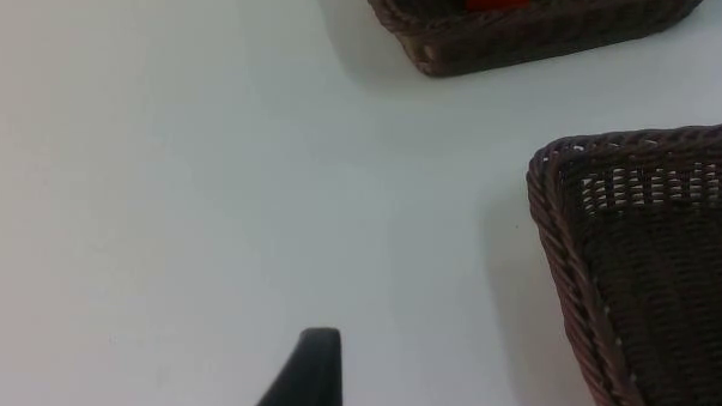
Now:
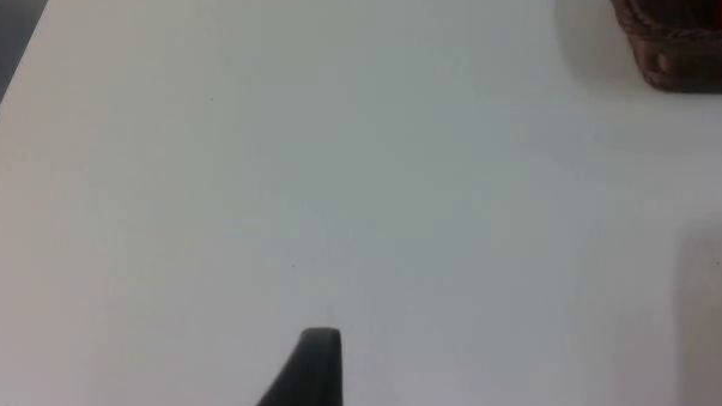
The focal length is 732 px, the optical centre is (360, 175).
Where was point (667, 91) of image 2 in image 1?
[441, 77]
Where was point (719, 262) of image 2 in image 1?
[516, 227]
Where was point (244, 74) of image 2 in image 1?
[12, 146]
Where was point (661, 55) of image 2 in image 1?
[426, 46]
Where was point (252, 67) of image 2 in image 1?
[19, 137]
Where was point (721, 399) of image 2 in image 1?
[545, 355]
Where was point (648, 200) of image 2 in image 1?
[444, 184]
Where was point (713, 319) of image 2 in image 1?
[522, 281]
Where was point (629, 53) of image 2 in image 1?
[400, 48]
